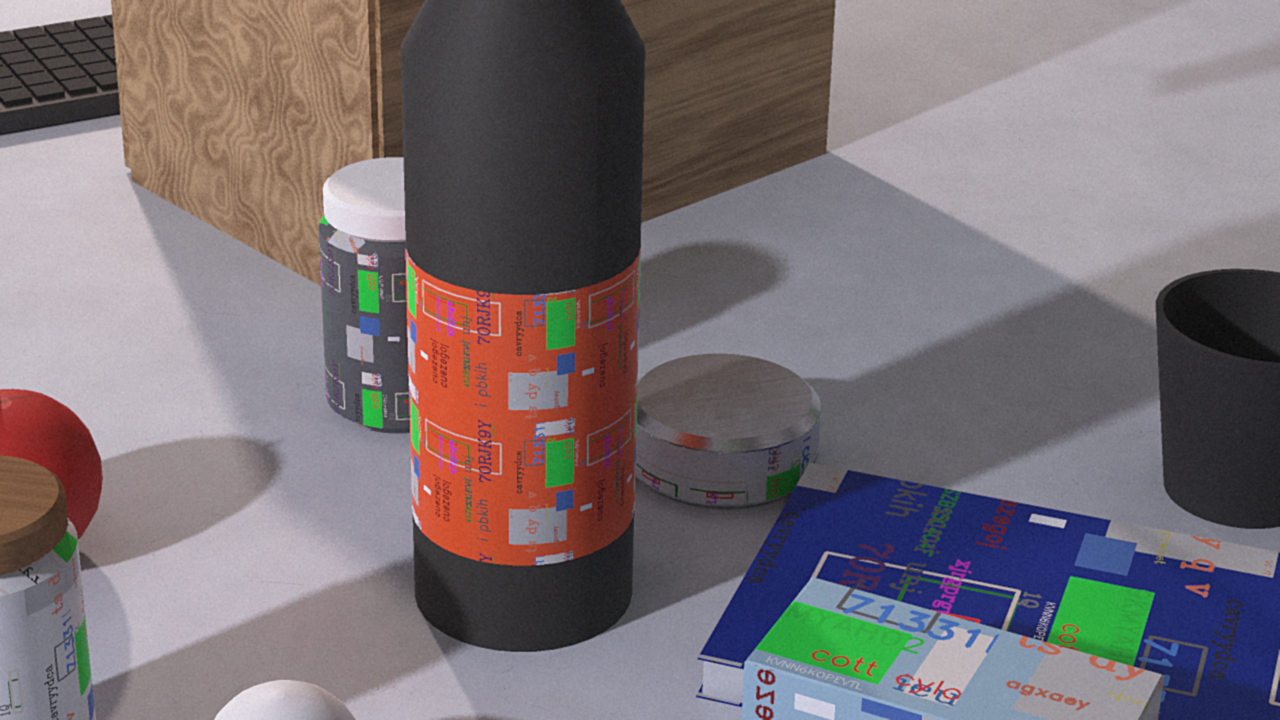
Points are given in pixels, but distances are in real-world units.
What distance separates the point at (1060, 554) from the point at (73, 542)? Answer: 395 mm
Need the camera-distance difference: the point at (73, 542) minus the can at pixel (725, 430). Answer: -208 mm
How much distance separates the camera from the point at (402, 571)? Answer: 998 mm
